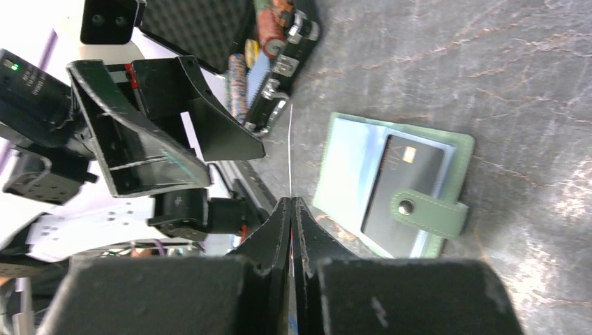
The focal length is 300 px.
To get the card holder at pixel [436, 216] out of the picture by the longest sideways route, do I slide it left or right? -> left
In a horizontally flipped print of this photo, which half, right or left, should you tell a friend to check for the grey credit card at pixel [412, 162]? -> left
